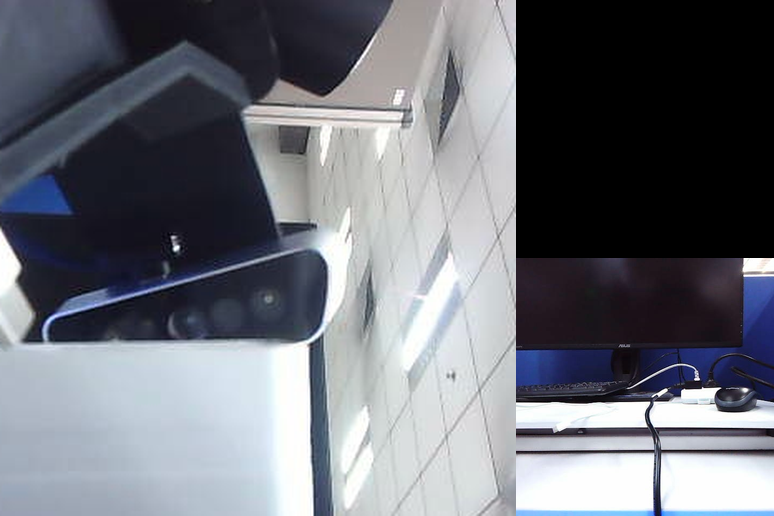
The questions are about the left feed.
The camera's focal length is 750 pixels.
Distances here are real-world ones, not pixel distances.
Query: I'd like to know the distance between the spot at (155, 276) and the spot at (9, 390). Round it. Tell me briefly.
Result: 12 cm or so.
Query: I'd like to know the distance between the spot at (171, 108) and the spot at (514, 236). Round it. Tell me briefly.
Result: 409 cm or so.
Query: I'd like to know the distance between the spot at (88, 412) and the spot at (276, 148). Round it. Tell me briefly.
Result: 625 cm or so.
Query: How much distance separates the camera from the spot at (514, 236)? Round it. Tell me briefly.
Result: 400 cm, roughly.
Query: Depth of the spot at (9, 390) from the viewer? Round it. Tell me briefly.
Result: The camera is 8 cm from the spot at (9, 390).
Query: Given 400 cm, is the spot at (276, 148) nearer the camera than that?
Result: nope
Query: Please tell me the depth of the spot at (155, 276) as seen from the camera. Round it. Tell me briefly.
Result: Estimated at 19 cm.
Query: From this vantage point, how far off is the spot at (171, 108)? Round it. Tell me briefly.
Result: Depth: 13 cm.
